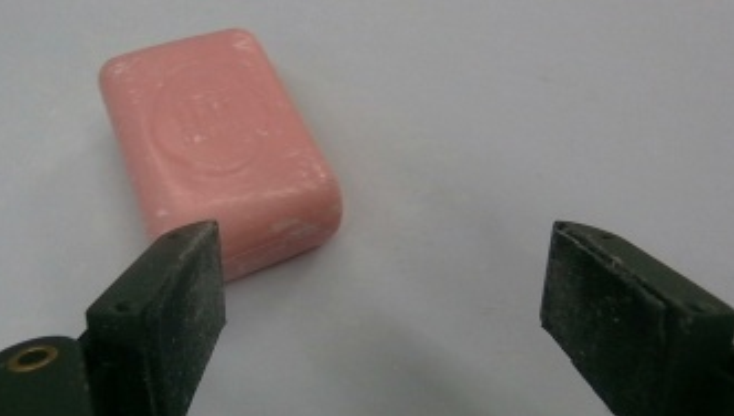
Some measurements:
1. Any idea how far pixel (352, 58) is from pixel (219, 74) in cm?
Approx. 6 centimetres.
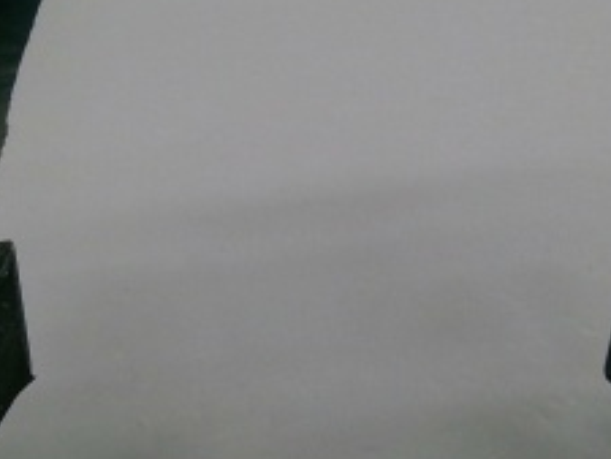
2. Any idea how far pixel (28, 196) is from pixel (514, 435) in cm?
Approx. 15 centimetres.
